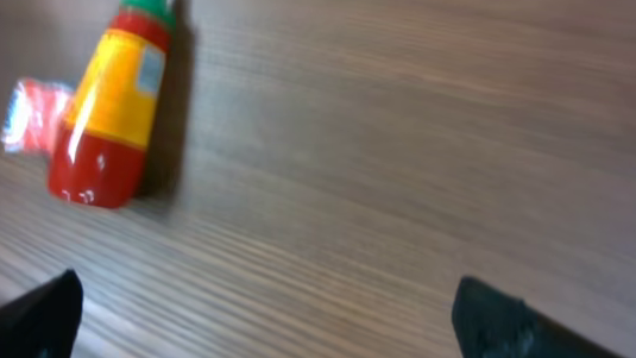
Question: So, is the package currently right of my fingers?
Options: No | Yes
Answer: No

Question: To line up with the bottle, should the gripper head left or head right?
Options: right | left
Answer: left

